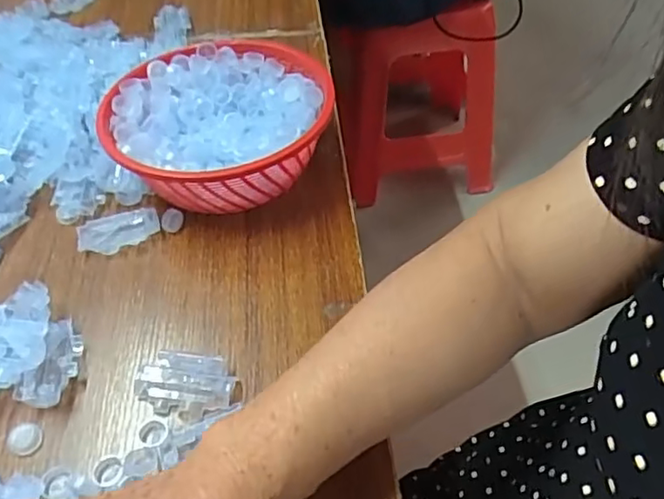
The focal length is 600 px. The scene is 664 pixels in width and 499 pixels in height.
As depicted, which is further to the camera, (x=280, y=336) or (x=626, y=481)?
(x=280, y=336)

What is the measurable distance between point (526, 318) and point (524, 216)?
6.7cm

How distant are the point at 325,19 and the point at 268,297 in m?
0.82

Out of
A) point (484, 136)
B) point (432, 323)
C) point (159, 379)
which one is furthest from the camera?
point (484, 136)

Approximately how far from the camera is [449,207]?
1.61 m

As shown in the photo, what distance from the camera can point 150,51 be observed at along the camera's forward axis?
27.13 inches

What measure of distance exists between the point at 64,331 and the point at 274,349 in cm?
16.4

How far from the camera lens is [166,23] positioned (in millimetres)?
761

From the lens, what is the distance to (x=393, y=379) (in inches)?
13.35

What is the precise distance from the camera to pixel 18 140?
0.58 meters

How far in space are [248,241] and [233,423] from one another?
0.711 feet

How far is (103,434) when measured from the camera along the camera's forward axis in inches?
16.23

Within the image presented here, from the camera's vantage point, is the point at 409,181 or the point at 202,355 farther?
the point at 409,181

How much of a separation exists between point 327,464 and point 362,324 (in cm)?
8.0

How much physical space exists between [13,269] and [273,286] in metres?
0.23

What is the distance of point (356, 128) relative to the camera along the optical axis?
4.454ft

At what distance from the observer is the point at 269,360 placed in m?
0.45

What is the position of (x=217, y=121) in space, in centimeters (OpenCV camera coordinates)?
(-10.6, -11.8, 55.9)

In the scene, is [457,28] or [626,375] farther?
[457,28]

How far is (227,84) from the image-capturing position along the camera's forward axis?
0.58m

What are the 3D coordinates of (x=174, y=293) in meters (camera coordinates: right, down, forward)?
(-0.127, 0.035, 0.488)

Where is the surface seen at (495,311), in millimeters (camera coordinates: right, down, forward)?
(96, 37, 355)

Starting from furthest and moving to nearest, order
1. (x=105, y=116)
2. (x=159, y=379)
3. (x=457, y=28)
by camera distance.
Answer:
(x=457, y=28) → (x=105, y=116) → (x=159, y=379)
